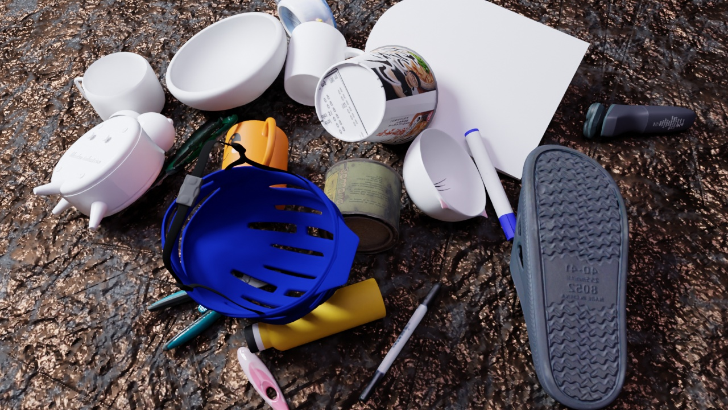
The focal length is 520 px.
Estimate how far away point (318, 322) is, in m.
0.525
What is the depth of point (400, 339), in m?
0.541
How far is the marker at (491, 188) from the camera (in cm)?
62.1
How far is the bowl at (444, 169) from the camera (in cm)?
61.0
